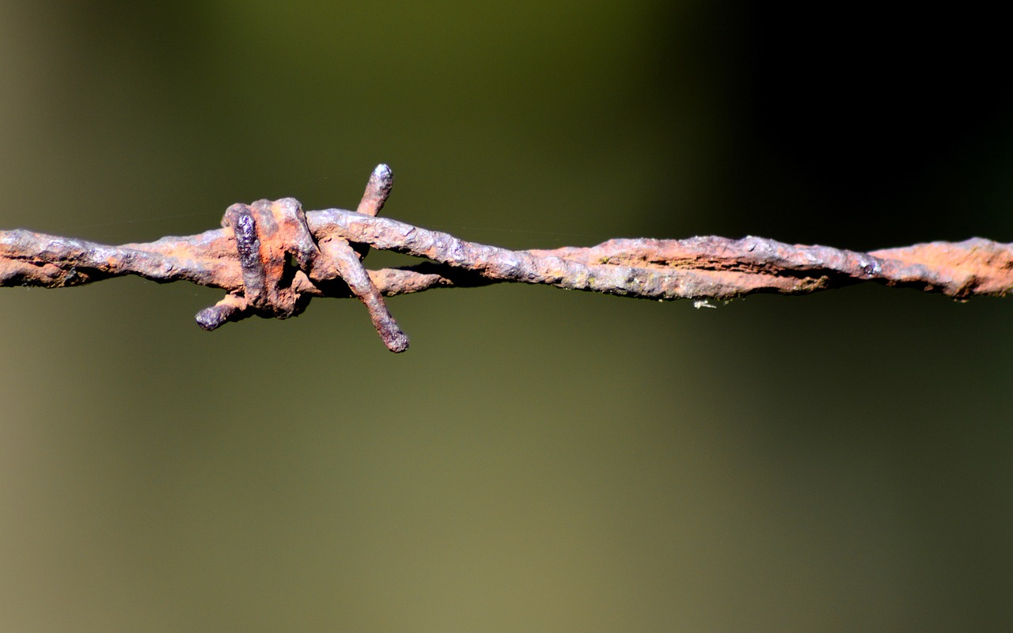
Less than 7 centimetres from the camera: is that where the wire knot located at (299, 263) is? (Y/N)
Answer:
N
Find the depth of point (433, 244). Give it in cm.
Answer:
12.2 centimetres
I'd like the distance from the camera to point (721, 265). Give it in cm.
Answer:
13.6 centimetres
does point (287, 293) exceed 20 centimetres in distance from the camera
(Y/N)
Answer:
N
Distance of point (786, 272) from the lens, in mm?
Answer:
137 millimetres
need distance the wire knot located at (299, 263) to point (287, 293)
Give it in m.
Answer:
0.005 metres
